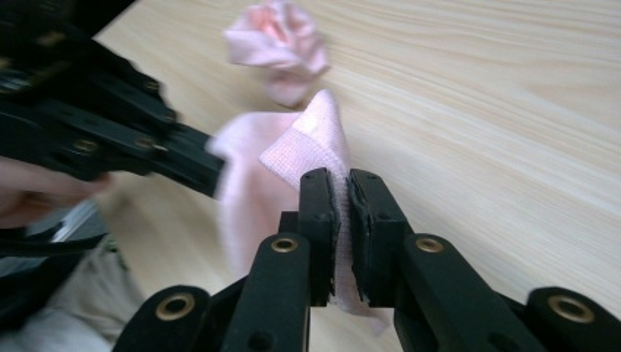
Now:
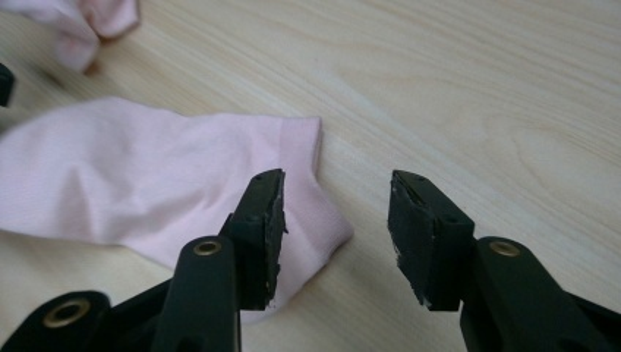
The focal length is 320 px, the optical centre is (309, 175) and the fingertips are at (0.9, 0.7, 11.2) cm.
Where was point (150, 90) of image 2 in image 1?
[348, 116]
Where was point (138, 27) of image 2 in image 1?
[329, 69]
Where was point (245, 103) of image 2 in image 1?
[440, 121]
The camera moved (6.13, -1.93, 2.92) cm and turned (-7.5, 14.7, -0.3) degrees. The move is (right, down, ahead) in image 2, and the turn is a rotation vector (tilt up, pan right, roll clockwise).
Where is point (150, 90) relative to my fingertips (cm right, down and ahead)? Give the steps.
Match in image 1: (348, 116)
Lens distortion: small
With the camera's turn undone = (348, 116) rotated by (7.5, -14.7, 0.3) degrees = (266, 71)
Parallax in x = 266 - 150 = 116 px
Pixels from centre = 266 - 309 = -43 px
Depth = (focal length × move right - pixels from centre × move ahead) / parallax = (320 × 6.13 - (-43) × 2.92) / 116 = (1961.6 - (-125.56)) / 116 = 2087.16 / 116 = 18.0 cm
Right of the camera ≈ -9.1 cm
Down from the camera ≈ -4.9 cm
Offset = (right, down, depth) - fingertips = (-9.1, -4.9, 18.0) - (0.9, 0.7, 11.2) = (-10.0, -5.6, 6.8) cm
Is that point where the fingertips would close? no
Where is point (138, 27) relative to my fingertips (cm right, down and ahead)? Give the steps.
Match in image 1: (329, 69)
Lens distortion: small
With the camera's turn undone = (329, 69) rotated by (7.5, -14.7, 0.3) degrees = (245, 17)
Parallax in x = 245 - 138 = 107 px
Pixels from centre = 245 - 309 = -64 px
Depth = (focal length × move right - pixels from centre × move ahead) / parallax = (320 × 6.13 - (-64) × 2.92) / 107 = (1961.6 - (-186.88)) / 107 = 2148.48 / 107 = 20.1 cm
Right of the camera ≈ -10.9 cm
Down from the camera ≈ -9.4 cm
Offset = (right, down, depth) - fingertips = (-10.9, -9.4, 20.1) - (0.9, 0.7, 11.2) = (-11.8, -10.1, 8.9) cm
Is that point where the fingertips would close? no
